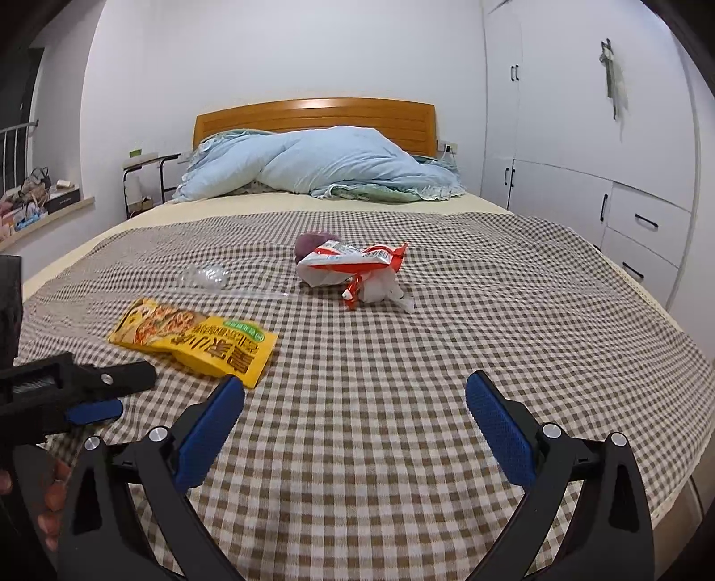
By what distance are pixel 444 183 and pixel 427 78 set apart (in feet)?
3.91

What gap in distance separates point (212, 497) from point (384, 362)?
17.7 centimetres

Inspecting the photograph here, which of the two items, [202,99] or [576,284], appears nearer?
[576,284]

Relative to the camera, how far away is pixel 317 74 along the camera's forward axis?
144.0 cm

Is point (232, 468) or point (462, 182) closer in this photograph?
point (232, 468)

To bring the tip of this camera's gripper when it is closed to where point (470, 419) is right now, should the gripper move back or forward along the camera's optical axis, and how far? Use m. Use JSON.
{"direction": "forward", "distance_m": 0.049}

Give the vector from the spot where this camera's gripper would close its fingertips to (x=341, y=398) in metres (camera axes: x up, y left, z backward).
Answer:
(-0.041, 0.012, -0.070)

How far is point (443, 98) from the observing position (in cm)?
154.2

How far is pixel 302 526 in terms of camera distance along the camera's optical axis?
0.354ft

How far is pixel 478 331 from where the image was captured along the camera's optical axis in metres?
0.28

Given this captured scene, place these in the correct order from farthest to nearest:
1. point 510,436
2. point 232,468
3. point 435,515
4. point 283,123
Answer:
point 283,123
point 232,468
point 435,515
point 510,436

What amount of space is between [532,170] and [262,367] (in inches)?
65.67

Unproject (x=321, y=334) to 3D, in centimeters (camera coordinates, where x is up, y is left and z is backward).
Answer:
(-3.9, 3.4, -27.4)

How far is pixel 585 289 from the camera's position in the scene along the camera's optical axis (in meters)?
0.36

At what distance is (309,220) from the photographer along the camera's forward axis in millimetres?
679

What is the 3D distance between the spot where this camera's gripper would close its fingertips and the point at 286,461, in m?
0.08

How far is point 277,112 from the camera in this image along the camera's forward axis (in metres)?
1.50

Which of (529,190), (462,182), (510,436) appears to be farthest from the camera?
(462,182)

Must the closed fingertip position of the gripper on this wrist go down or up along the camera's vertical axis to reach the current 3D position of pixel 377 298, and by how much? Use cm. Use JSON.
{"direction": "up", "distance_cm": 3.4}

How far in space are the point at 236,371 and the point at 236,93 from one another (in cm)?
209.8

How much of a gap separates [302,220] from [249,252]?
0.840 feet

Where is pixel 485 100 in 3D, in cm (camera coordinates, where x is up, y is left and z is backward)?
(149.0, -98.8, -153.3)

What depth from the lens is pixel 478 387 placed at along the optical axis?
98mm

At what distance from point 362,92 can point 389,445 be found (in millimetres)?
2028

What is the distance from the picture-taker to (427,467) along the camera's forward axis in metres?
0.14

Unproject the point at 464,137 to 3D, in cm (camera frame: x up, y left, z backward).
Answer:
(117.8, -80.9, -168.2)

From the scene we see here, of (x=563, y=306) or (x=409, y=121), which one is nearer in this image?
(x=563, y=306)
